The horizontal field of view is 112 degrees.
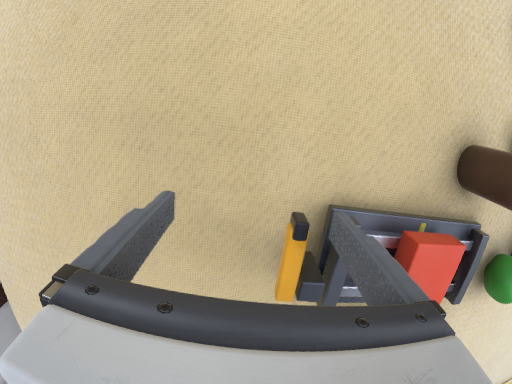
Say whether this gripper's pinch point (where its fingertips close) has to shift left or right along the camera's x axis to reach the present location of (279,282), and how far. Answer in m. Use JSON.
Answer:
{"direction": "right", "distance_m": 0.019}

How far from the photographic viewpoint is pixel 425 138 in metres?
0.23

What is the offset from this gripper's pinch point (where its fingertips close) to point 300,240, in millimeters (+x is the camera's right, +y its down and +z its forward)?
(31, 13, -36)

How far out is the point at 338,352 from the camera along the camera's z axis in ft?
0.18

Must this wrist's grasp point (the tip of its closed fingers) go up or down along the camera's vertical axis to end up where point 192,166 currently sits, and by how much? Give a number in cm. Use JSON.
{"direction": "up", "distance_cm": 4.3}

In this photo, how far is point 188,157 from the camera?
0.767 ft

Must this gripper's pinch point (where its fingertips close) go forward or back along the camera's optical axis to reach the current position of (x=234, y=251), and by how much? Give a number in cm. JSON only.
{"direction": "forward", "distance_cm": 5.3}

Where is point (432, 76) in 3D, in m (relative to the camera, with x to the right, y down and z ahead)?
(0.185, -0.121, 0.212)

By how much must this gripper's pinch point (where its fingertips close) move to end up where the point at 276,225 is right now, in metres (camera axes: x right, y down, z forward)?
(0.021, 0.014, 0.046)

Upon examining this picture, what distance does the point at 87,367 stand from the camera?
39mm

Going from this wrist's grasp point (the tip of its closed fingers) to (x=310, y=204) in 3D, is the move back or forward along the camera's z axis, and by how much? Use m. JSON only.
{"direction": "forward", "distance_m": 0.040}

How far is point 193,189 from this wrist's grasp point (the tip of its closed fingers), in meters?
0.07

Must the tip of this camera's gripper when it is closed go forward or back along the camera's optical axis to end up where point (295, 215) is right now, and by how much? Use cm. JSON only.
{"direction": "back", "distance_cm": 2.8}

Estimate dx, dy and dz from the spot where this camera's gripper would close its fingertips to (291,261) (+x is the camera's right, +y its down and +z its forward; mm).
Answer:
(27, 30, -27)

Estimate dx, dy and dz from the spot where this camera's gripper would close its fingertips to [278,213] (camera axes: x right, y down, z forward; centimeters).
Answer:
(2.3, 0.1, 4.2)

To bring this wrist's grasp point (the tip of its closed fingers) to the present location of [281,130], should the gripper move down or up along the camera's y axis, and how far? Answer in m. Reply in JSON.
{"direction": "up", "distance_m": 0.074}

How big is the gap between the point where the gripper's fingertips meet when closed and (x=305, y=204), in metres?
0.06

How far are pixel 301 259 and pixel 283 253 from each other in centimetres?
1.4

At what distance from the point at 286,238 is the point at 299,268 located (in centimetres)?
2.4

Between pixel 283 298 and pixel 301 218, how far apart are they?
0.07 meters
